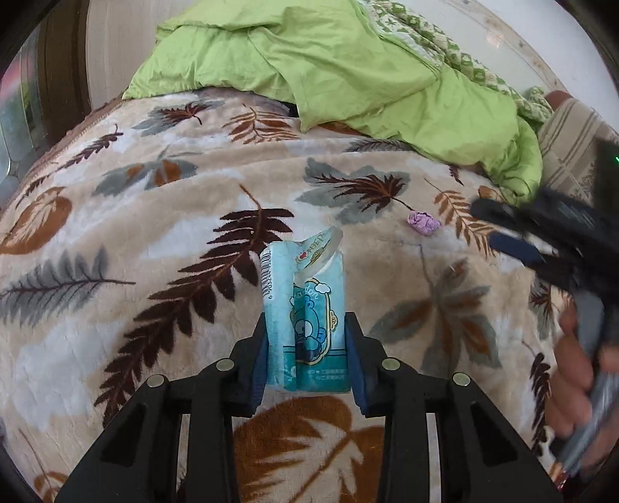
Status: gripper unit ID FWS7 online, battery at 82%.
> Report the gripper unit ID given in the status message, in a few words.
Unit ID FWS7
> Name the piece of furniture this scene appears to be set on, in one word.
Bed
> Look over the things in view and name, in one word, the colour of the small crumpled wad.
Purple
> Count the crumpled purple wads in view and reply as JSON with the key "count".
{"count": 1}
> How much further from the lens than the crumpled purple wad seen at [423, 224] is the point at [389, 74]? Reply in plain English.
About 8.8 centimeters.
